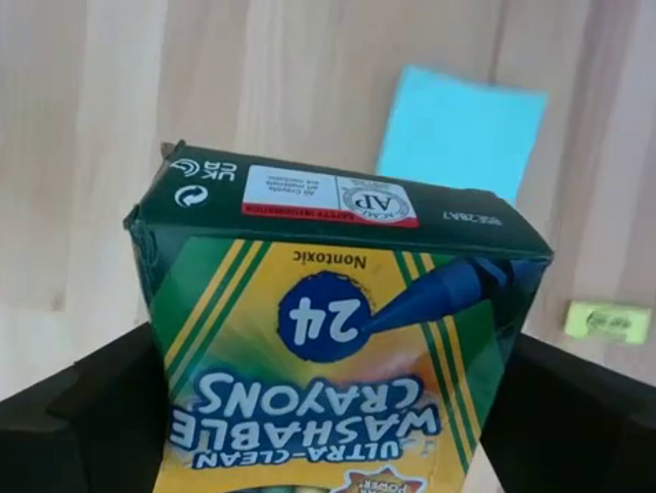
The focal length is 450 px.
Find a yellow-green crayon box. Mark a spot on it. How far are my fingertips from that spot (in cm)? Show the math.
Where the fingertips would meet: pixel (318, 329), depth ≈ 11.0 cm
Yellow-green crayon box: pixel (339, 282), depth ≈ 7.1 cm
Forward = object depth - fingertip depth = 7.1 - 11.0 = -3.9 cm
Right of the fingertips ≈ 0.0 cm
Down from the fingertips ≈ -1.4 cm
Total distance = √(forward² + right² + down²) = √((-3.9)² + 0.0² + (-1.4)²) = 4.1 cm
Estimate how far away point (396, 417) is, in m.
0.082
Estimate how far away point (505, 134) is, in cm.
23.8
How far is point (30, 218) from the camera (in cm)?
26.9
